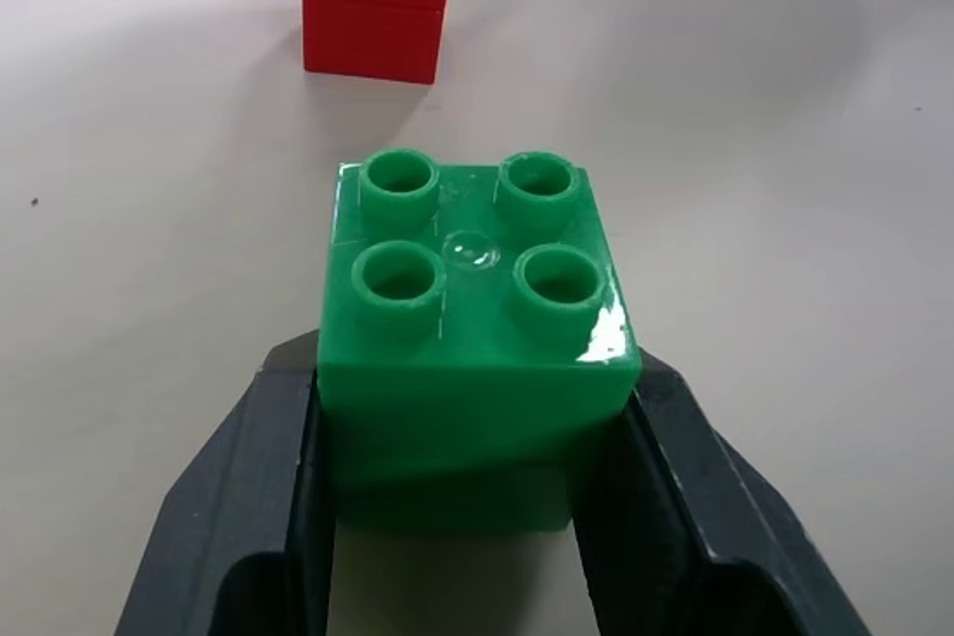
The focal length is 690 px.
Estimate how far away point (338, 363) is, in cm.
6.6
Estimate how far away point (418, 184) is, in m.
0.08
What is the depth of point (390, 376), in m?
0.07
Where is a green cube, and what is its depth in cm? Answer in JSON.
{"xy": [478, 352], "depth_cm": 6.7}
